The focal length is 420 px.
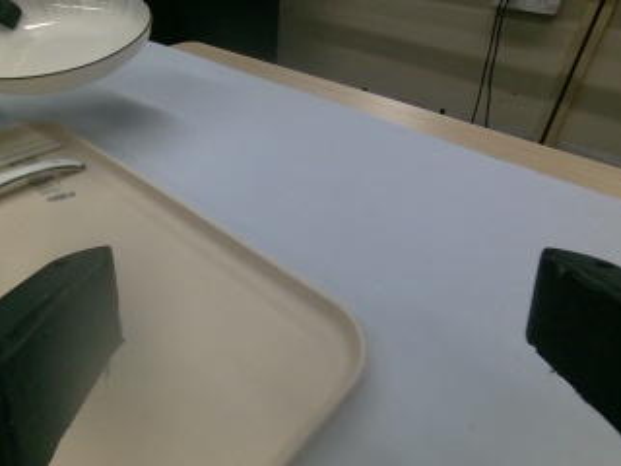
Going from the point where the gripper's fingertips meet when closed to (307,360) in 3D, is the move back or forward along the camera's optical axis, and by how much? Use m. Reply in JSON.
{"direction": "forward", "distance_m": 0.093}

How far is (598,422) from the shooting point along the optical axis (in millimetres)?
193

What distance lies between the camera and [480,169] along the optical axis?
0.360 meters

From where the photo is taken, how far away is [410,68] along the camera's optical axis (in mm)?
1501

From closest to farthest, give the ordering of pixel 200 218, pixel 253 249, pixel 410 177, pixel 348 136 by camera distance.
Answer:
1. pixel 253 249
2. pixel 200 218
3. pixel 410 177
4. pixel 348 136

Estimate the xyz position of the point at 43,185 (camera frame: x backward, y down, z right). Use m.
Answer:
(-0.310, -0.037, -0.205)

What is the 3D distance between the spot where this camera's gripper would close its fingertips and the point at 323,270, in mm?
147

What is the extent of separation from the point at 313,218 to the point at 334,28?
1.502 meters

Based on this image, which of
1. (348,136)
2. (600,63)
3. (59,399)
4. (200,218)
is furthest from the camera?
(600,63)

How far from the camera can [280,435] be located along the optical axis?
177mm

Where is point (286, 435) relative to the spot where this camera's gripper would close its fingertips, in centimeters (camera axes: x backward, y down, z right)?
(-6.4, 7.7, -1.2)

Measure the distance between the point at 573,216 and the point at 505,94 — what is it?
122.1 cm

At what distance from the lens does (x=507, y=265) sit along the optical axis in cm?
27.0

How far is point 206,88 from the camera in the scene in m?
0.476

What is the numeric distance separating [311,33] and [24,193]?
61.77 inches

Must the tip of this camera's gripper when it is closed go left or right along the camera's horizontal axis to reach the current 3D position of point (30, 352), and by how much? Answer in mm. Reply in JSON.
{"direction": "left", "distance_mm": 43}

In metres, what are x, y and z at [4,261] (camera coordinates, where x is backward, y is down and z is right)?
(-0.246, 0.017, -0.188)

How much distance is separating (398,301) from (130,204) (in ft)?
0.640

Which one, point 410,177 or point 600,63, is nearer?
point 410,177

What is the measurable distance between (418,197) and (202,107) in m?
0.247

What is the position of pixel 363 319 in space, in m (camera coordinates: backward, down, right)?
(-0.231, 0.047, 0.029)

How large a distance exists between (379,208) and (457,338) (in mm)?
116

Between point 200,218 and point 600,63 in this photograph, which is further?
point 600,63

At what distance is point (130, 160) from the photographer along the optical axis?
0.348 metres

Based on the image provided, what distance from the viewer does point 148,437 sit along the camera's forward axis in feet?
0.565

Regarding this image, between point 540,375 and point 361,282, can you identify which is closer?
point 540,375

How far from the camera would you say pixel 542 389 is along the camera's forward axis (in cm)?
20.4
